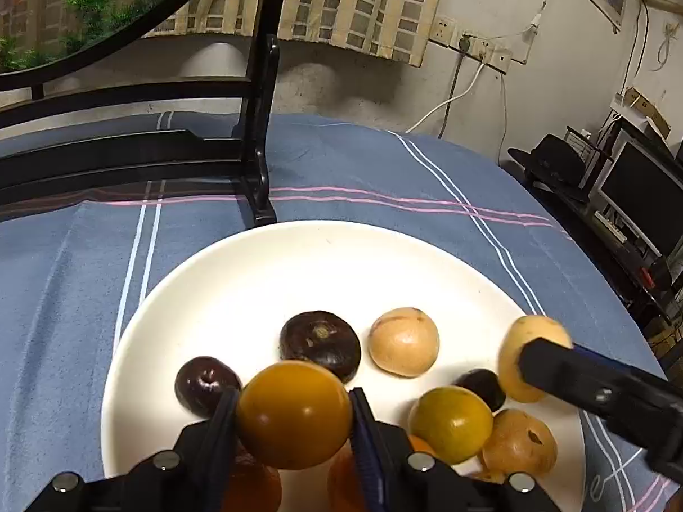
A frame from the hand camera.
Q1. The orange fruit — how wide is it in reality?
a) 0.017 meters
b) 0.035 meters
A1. b

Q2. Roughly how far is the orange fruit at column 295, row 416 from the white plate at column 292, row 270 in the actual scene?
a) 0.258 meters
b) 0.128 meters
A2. b

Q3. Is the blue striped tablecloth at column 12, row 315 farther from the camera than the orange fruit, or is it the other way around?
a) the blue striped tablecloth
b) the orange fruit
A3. a

